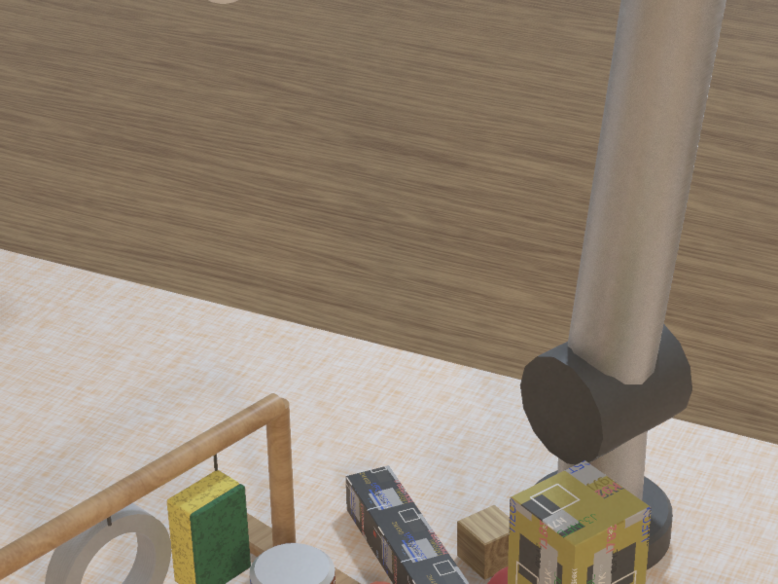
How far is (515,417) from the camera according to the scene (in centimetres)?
179.7

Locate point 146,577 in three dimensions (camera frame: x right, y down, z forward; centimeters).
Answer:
(-19.7, 23.1, 149.1)

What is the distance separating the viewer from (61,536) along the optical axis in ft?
4.526

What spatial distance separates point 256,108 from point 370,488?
251.5cm

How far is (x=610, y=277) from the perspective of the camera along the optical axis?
144.8 cm

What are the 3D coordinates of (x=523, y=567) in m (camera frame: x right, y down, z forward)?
(0.100, 0.204, 1.361)

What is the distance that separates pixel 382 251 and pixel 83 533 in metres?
2.128

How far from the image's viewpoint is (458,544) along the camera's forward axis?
160.8cm

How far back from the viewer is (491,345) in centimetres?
324.0

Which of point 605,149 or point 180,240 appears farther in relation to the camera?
point 180,240

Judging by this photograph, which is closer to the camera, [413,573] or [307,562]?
[307,562]

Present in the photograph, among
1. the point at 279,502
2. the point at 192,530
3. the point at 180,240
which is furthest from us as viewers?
the point at 180,240

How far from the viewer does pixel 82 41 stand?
439.7 centimetres

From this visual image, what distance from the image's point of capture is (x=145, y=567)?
1494mm

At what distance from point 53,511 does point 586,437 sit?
503mm

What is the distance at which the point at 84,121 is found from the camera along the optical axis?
4.026 m

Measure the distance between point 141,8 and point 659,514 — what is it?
320.6cm
